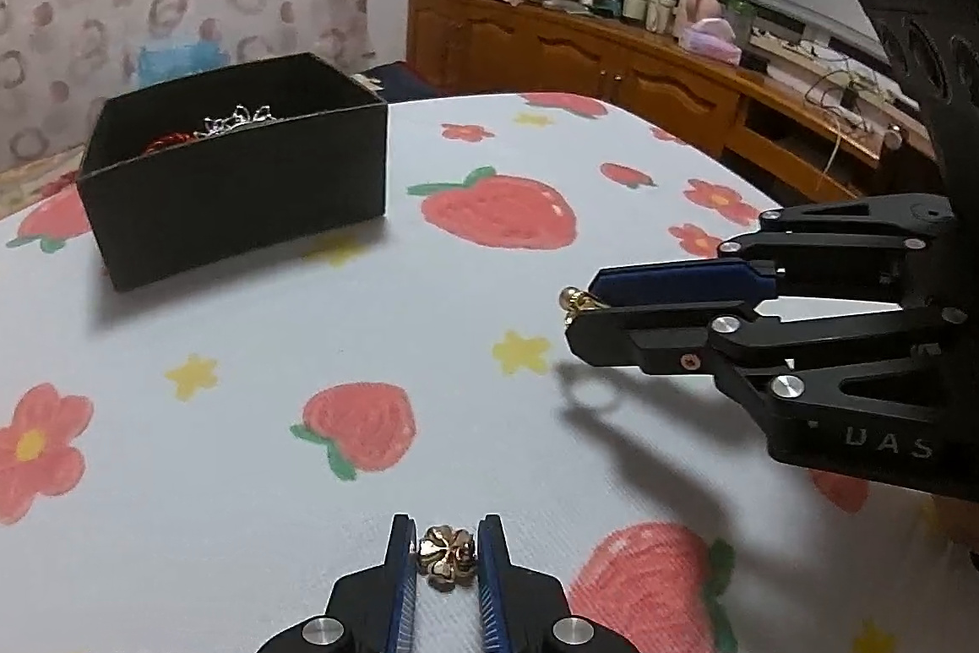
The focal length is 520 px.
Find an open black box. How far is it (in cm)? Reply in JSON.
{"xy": [247, 200], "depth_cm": 18.6}
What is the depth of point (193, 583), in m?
0.116
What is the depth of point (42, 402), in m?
0.146
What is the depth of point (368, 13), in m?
1.701
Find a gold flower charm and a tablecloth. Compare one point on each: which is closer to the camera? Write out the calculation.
Gold flower charm: at (447, 559), depth: about 12.5 cm
Tablecloth: at (247, 437), depth: about 14.7 cm
Depths: 12.5 < 14.7
Closer to the camera: gold flower charm
